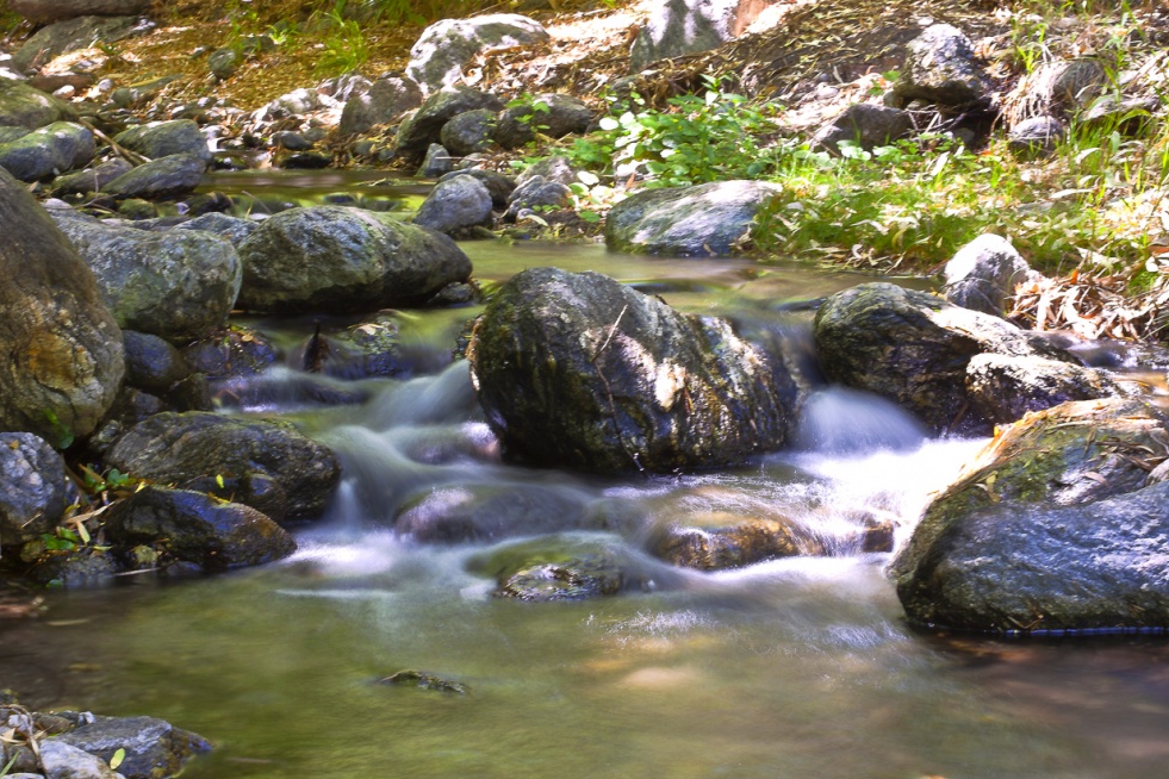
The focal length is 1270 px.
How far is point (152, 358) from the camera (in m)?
5.391
